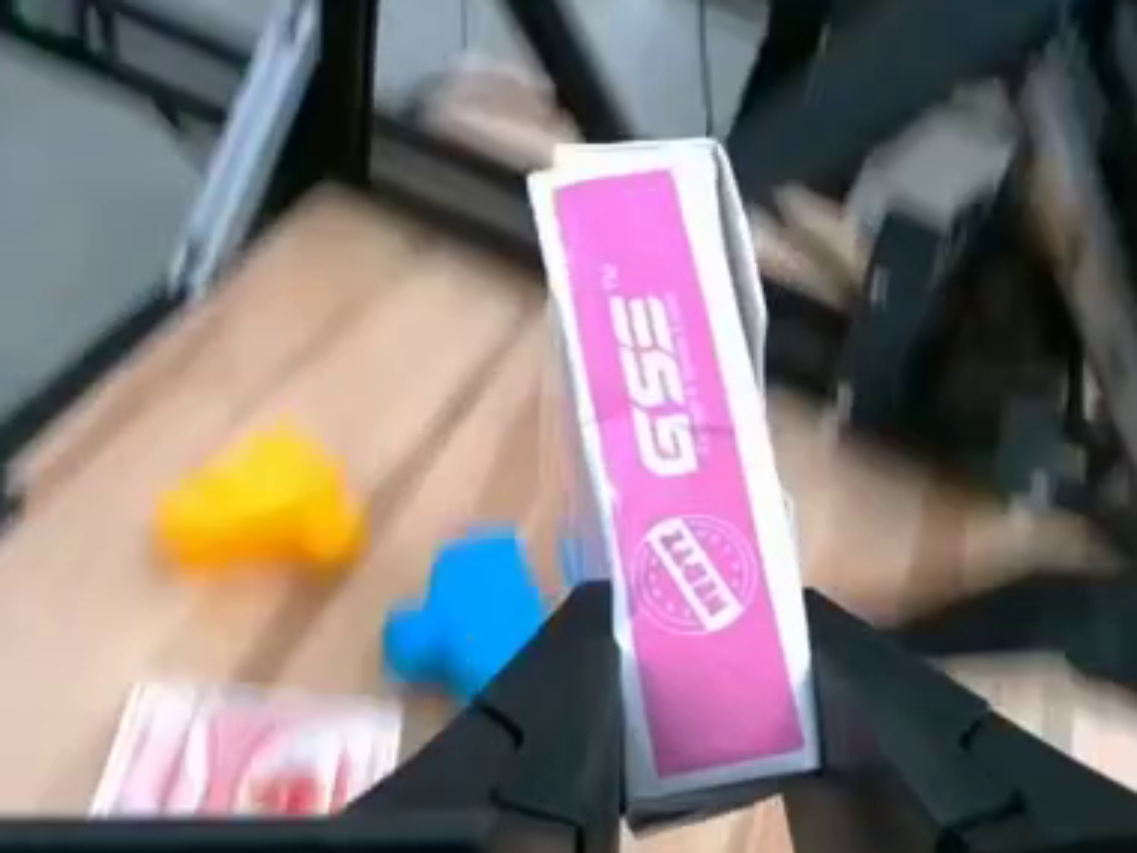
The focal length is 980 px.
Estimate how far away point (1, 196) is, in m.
1.620
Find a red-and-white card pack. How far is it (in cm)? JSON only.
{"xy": [240, 752], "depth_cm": 32.1}
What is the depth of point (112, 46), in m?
0.565
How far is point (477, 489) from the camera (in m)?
0.436
